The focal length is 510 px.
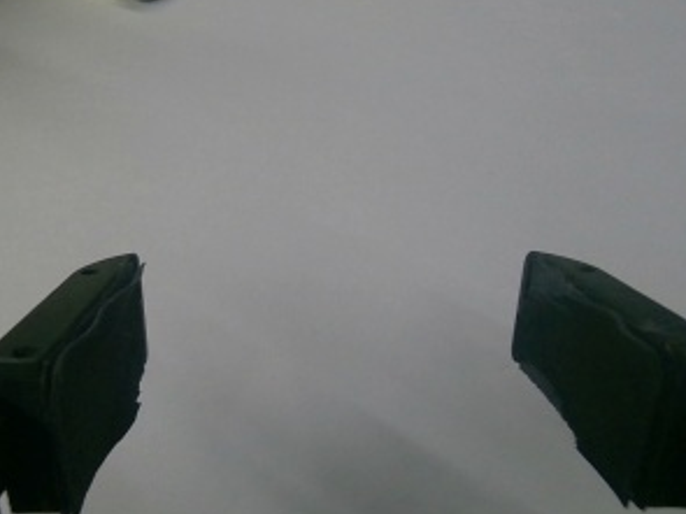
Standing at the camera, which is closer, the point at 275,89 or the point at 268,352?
the point at 268,352

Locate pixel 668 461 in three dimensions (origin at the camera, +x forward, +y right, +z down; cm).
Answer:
(7.1, 4.2, 2.7)

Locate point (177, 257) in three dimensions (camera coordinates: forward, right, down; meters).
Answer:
(0.168, -0.057, 0.000)

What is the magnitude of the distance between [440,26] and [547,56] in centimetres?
5.5

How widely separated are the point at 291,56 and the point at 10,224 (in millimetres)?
151

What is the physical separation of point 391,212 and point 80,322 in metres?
0.127

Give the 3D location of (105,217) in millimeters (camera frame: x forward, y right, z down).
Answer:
(179, -88, -15)

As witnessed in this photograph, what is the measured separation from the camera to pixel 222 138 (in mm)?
209

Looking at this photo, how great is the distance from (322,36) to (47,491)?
9.78 inches

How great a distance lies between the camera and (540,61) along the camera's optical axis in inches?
9.61

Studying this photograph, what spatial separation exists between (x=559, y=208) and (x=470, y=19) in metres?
0.139

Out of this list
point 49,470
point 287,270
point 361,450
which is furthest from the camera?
point 287,270

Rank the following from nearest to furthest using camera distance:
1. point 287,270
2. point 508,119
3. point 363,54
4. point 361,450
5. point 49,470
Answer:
point 49,470 < point 361,450 < point 287,270 < point 508,119 < point 363,54

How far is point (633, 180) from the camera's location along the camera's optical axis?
19.3 centimetres

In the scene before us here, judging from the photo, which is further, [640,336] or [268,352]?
[268,352]

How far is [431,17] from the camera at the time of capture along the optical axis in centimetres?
27.3

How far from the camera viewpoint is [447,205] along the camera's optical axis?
0.604ft

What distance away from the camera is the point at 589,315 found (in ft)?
0.263

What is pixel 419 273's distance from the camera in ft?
0.542

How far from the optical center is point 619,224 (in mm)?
179

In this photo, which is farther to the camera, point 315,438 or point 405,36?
point 405,36

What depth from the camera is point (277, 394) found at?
0.138 meters

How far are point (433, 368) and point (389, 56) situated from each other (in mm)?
165
